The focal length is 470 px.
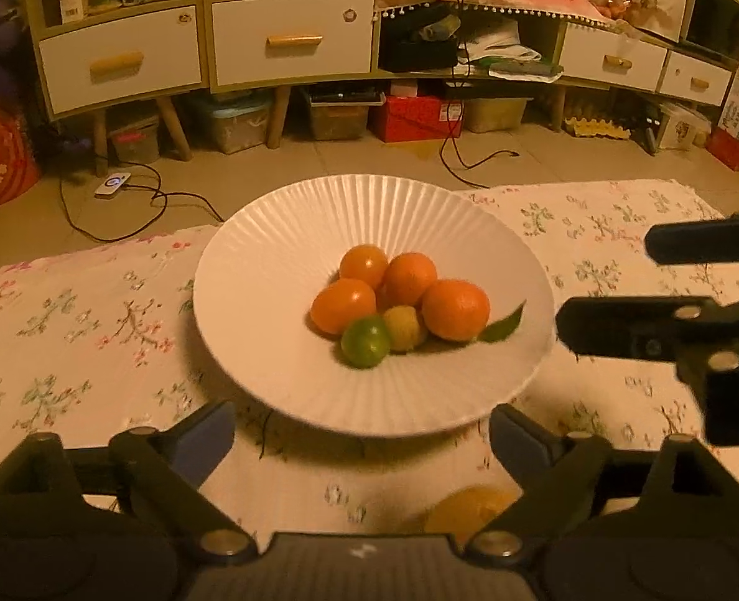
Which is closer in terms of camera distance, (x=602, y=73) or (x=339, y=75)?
(x=339, y=75)

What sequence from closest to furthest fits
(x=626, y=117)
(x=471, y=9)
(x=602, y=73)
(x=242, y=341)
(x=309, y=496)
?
(x=309, y=496) < (x=242, y=341) < (x=471, y=9) < (x=602, y=73) < (x=626, y=117)

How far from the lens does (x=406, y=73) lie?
3.401 feet

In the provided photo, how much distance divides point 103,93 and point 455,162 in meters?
0.862

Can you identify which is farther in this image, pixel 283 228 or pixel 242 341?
pixel 283 228

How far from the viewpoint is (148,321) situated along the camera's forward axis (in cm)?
27.6

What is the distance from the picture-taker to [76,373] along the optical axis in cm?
24.2

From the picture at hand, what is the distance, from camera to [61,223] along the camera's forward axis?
0.870 meters

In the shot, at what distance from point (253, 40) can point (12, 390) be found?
90.4 cm

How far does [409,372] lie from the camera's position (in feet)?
0.824

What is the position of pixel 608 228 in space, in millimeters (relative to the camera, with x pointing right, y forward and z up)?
(226, 394, 69)

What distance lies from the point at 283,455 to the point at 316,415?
0.043 meters

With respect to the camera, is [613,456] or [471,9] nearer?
[613,456]

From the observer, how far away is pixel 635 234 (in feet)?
1.268

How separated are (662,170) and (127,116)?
1585mm

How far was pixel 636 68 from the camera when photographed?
1.162 meters

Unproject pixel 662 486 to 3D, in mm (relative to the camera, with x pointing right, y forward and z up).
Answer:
(52, 65, -33)

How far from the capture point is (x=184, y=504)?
70mm

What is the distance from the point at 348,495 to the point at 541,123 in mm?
1439

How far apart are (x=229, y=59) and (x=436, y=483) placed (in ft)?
3.211

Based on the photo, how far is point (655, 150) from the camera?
1332 millimetres

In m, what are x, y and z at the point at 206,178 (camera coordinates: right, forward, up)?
(-0.377, 1.004, 0.284)

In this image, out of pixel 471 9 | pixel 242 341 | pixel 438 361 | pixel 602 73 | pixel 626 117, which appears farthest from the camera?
pixel 626 117
